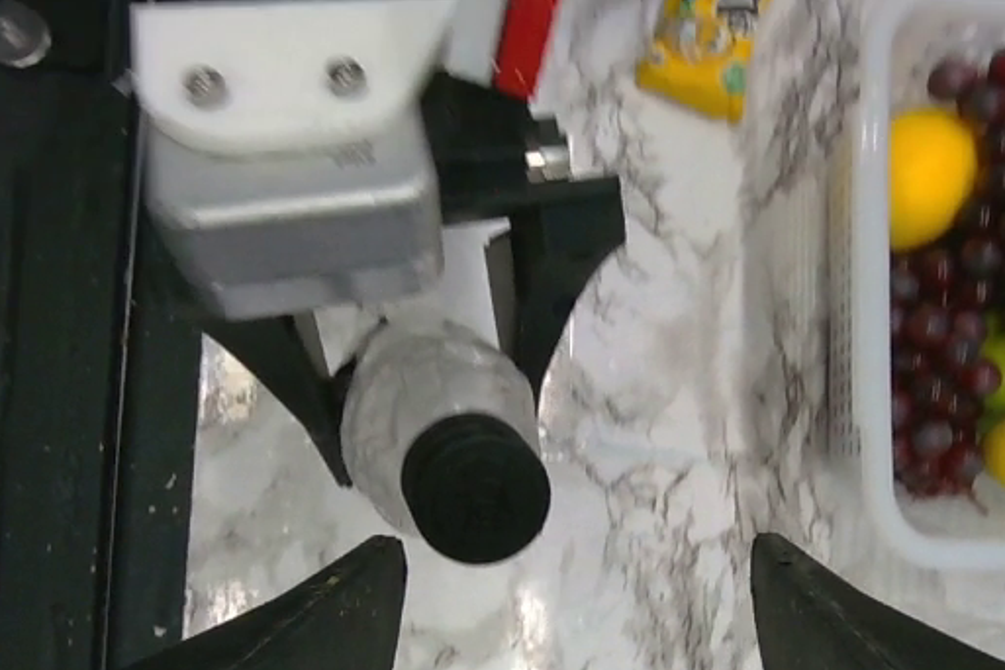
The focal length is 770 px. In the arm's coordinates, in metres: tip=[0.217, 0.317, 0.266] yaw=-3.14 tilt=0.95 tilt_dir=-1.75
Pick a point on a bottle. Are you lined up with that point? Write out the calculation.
Bottle: pixel (437, 430)
Where the gripper would land if lowered vertically: (473, 517)
Offset right in the picture ≈ -0.026 m
Offset up in the picture ≈ 0.026 m
Picture right, in the arm's axes = (cos(yaw), sin(yaw)) = (cos(-3.14), sin(-3.14)) = (-1.000, -0.002)
Picture up, in the arm's axes = (-sin(yaw), cos(yaw)) = (0.002, -1.000)
Move = offset right × picture right + offset up × picture up = -0.026 × (-1.000, -0.002) + 0.026 × (0.002, -1.000) = (0.026, -0.026) m
Goal = tip + move = (0.217, 0.317) + (0.026, -0.026) = (0.243, 0.291) m
Distance to move = √(0.026² + (-0.026)²) = 0.037 m
Lined up (within 0.02 m)? 0.037 ≥ 0.02, so no
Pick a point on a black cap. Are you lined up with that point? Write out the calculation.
Black cap: pixel (473, 478)
Where the gripper would land if lowered vertically: (473, 517)
Offset right in the picture ≈ -0.019 m
Offset up in the picture ≈ 0.015 m
Picture right, in the arm's axes = (cos(yaw), sin(yaw)) = (cos(-3.14), sin(-3.14)) = (-1.000, -0.002)
Picture up, in the arm's axes = (-sin(yaw), cos(yaw)) = (0.002, -1.000)
Move = offset right × picture right + offset up × picture up = -0.019 × (-1.000, -0.002) + 0.015 × (0.002, -1.000) = (0.019, -0.015) m
Goal = tip + move = (0.217, 0.317) + (0.019, -0.015) = (0.236, 0.302) m
Distance to move = √(0.019² + (-0.015)²) = 0.024 m
Lined up (within 0.02 m)? 0.024 ≥ 0.02, so no
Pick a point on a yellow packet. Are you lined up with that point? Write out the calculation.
Yellow packet: pixel (694, 65)
Where the gripper would land if lowered vertically: (473, 517)
Offset right in the picture ≈ 0.111 m
Offset up in the picture ≈ 0.236 m
Picture right, in the arm's axes = (cos(yaw), sin(yaw)) = (cos(-3.14), sin(-3.14)) = (-1.000, -0.002)
Picture up, in the arm's axes = (-sin(yaw), cos(yaw)) = (0.002, -1.000)
Move = offset right × picture right + offset up × picture up = 0.111 × (-1.000, -0.002) + 0.236 × (0.002, -1.000) = (-0.111, -0.236) m
Goal = tip + move = (0.217, 0.317) + (-0.111, -0.236) = (0.106, 0.081) m
Distance to move = √((-0.111)² + (-0.236)²) = 0.261 m
Lined up (within 0.02 m)? 0.261 ≥ 0.02, so no
